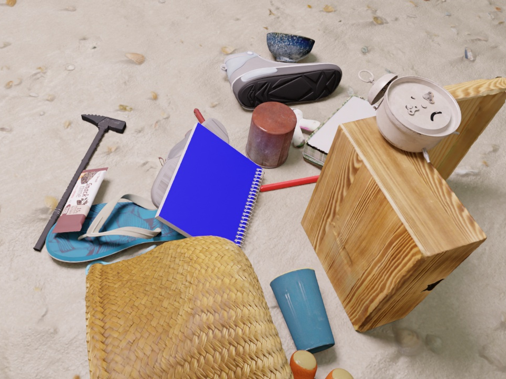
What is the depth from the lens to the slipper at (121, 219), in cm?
85.3
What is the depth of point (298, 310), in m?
0.734
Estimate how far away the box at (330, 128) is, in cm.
100.6
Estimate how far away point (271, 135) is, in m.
0.926
